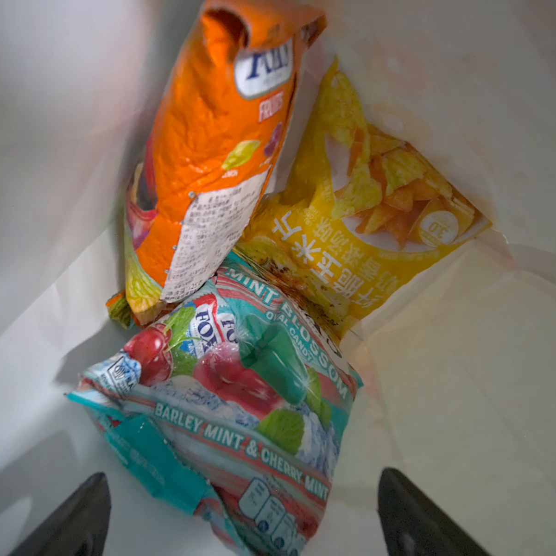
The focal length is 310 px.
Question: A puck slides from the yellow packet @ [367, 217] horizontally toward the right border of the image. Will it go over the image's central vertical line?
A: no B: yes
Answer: A: no

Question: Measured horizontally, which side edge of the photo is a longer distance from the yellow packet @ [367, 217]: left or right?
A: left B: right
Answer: A: left

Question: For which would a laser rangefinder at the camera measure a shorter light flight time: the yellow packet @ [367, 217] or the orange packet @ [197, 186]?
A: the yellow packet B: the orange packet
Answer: B: the orange packet

